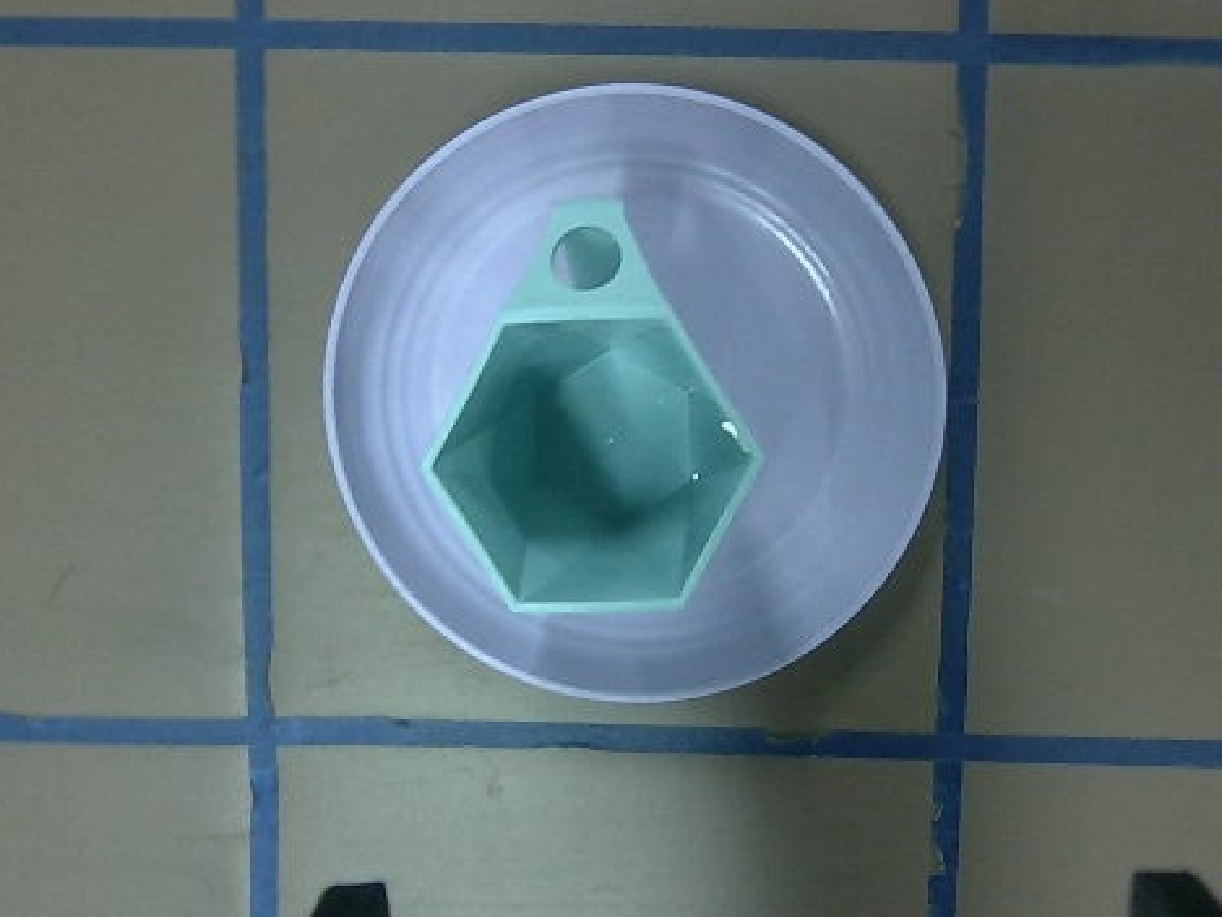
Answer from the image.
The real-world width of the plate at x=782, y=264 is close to 8.0 inches.
